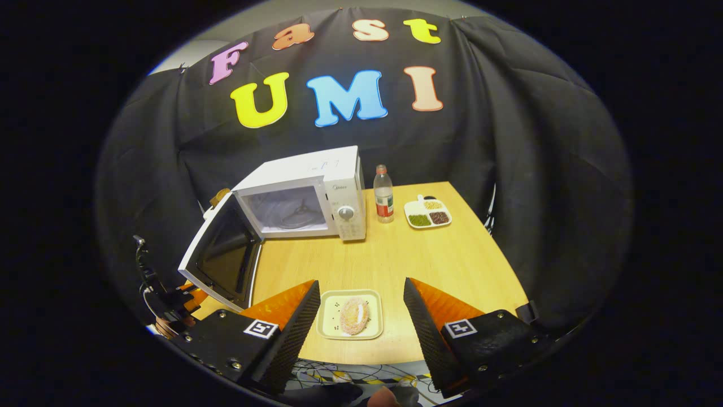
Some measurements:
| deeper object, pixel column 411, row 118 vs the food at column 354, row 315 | Pixel column 411, row 118 |
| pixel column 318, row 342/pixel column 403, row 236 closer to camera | Pixel column 318, row 342 |
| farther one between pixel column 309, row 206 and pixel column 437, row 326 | Pixel column 309, row 206 |
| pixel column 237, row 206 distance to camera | 19 inches |
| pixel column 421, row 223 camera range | 23 inches |
